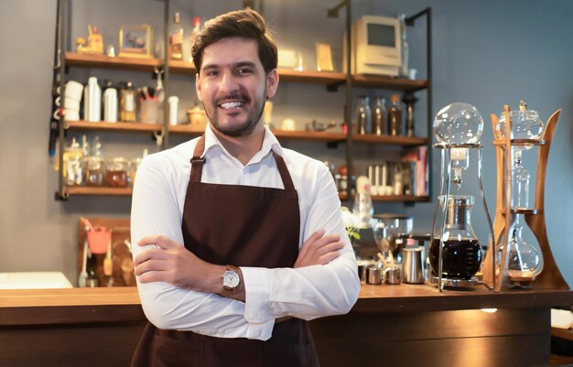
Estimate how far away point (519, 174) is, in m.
2.303
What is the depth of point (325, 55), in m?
5.133
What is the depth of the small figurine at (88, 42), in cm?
452.0
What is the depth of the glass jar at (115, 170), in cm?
450.0
